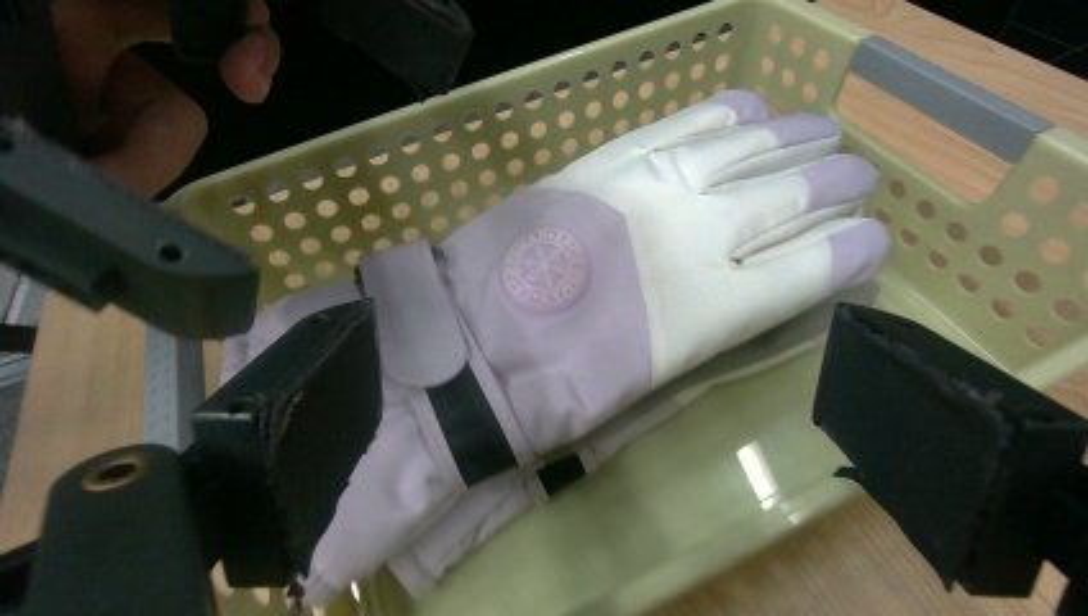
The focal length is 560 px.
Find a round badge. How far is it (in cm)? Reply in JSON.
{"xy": [540, 273], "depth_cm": 18.4}
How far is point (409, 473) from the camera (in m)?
0.157
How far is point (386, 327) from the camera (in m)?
0.179
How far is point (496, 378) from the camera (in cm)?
17.1
